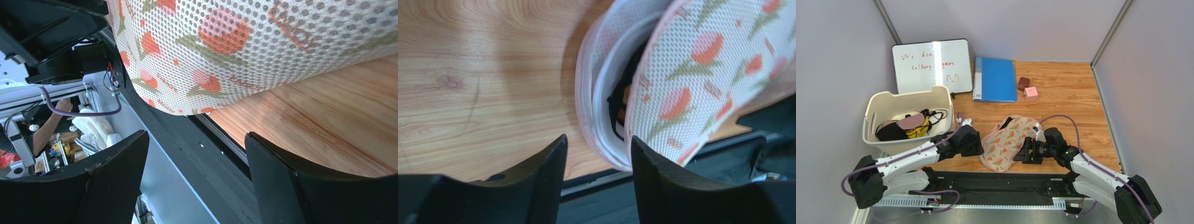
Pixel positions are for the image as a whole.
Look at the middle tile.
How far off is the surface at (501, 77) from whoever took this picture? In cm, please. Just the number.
15.5
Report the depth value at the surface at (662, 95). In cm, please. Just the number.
16.2
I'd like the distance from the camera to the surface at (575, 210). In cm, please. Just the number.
23.7
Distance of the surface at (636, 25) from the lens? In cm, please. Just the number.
16.2
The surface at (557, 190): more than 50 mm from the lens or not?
Yes.
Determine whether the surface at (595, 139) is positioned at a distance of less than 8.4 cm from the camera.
No.
